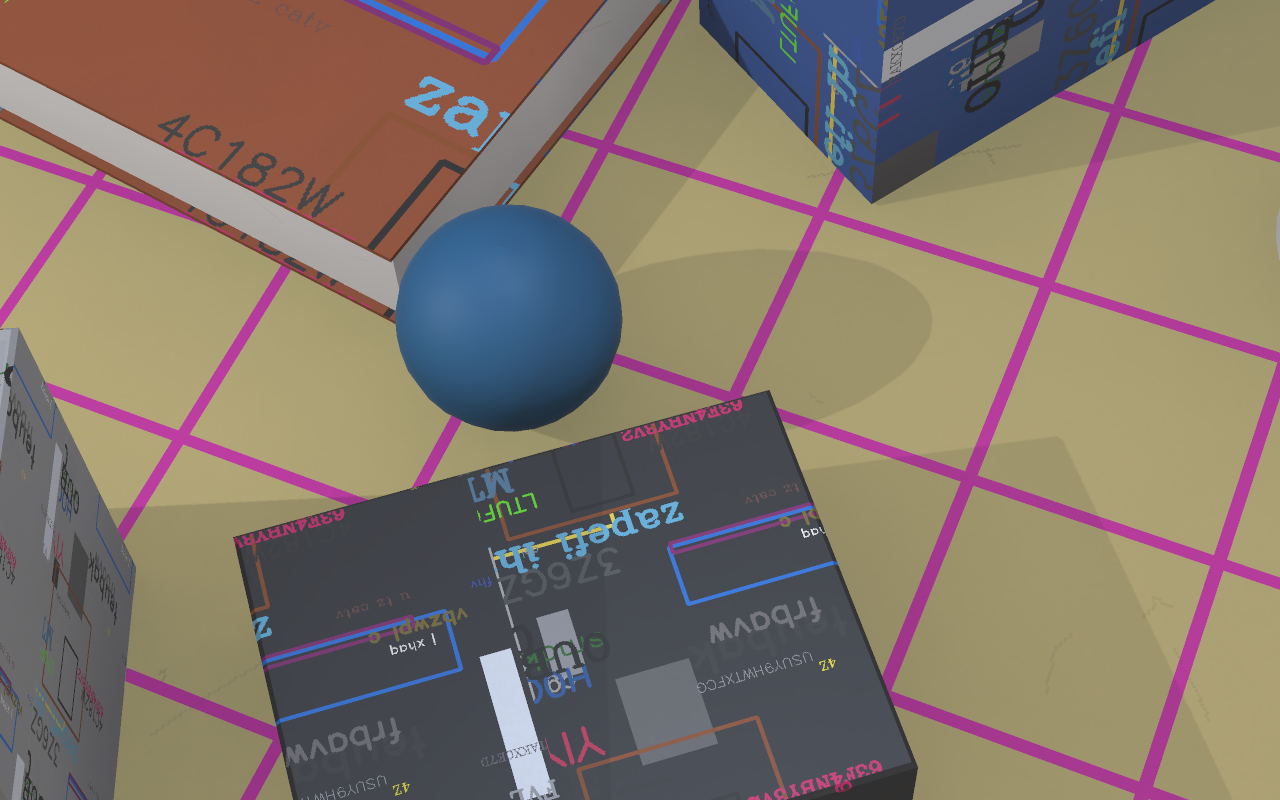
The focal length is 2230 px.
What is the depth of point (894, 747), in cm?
33.6
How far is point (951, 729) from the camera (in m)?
0.37
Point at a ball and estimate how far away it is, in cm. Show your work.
Location: (508, 317)
Edges: (418, 250), (598, 386)
Apparent size = sqrt((598 - 418)^2 + (386 - 250)^2) = 226 px
True size ≈ 3.9 cm
Distance = focal length * true size / apparent size = 2230 * 3.9 / 226 = 38.5 cm
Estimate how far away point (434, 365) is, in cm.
37.8
